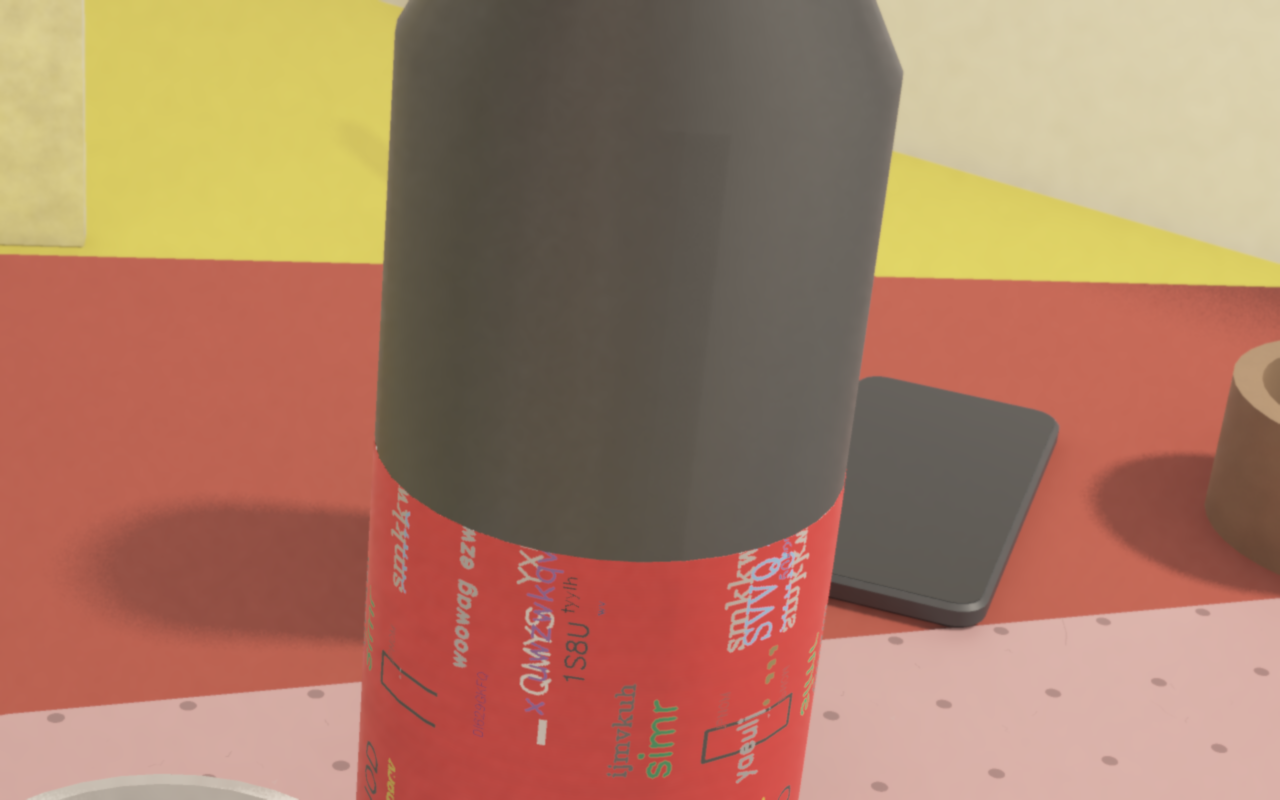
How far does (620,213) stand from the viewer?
380 millimetres

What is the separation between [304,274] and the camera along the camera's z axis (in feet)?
2.95

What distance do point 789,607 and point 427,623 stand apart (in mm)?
65

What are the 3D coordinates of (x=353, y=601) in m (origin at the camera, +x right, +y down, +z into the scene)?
(-0.082, 0.058, 0.689)

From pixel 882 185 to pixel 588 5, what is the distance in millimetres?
65

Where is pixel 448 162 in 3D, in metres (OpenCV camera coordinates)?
(-0.031, -0.039, 0.391)

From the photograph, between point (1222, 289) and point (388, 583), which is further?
point (1222, 289)

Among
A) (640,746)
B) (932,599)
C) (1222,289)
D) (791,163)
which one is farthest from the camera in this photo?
(1222,289)

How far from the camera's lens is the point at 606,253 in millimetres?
383

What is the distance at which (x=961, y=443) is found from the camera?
0.80 m

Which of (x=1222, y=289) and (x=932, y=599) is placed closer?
(x=932, y=599)

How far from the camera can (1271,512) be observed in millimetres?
751

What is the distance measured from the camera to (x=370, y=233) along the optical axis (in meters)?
3.42

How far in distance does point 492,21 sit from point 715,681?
0.12 metres

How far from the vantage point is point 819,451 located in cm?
41.8

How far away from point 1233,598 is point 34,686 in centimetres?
36.0

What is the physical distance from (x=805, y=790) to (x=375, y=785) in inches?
7.66

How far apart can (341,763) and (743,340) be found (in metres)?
0.26

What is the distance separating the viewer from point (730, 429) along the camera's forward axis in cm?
40.1

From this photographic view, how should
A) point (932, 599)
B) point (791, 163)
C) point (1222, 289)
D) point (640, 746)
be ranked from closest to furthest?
point (791, 163) → point (640, 746) → point (932, 599) → point (1222, 289)

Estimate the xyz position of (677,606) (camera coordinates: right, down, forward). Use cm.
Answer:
(0.6, 3.6, 41.3)

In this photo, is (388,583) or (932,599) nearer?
(388,583)

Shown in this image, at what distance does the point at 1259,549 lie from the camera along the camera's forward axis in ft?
2.49
